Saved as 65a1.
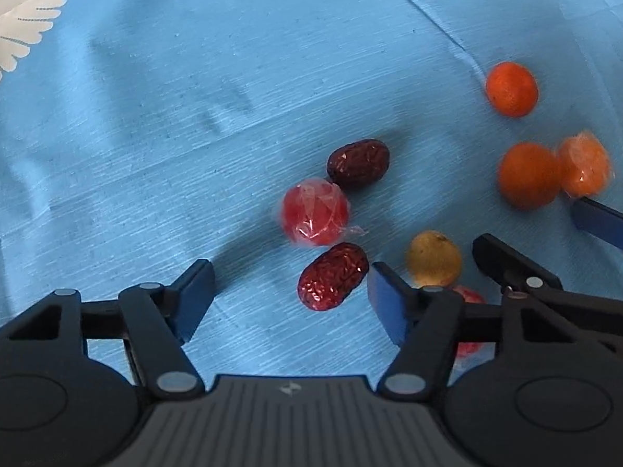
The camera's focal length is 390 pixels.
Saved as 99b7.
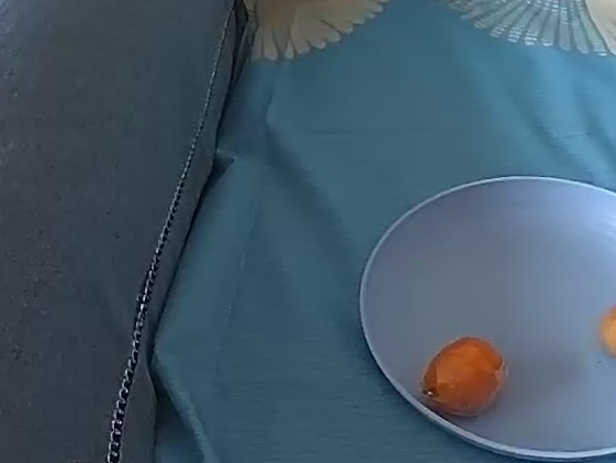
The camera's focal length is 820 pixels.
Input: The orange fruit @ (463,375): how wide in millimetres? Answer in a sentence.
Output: The estimated width of the orange fruit @ (463,375) is 44 millimeters.
